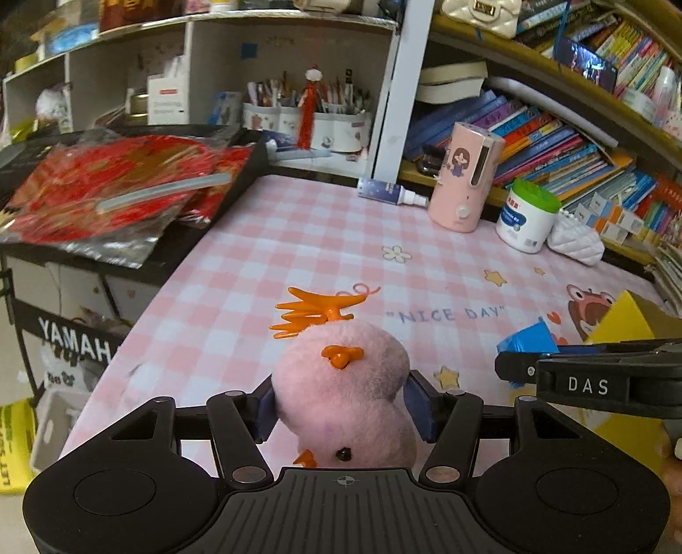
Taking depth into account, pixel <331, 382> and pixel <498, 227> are 50.0 cm apart.
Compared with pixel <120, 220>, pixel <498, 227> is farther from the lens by 21.0 cm.
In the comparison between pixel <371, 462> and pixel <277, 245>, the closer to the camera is pixel <371, 462>.
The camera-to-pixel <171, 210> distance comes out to 32.9 cm.
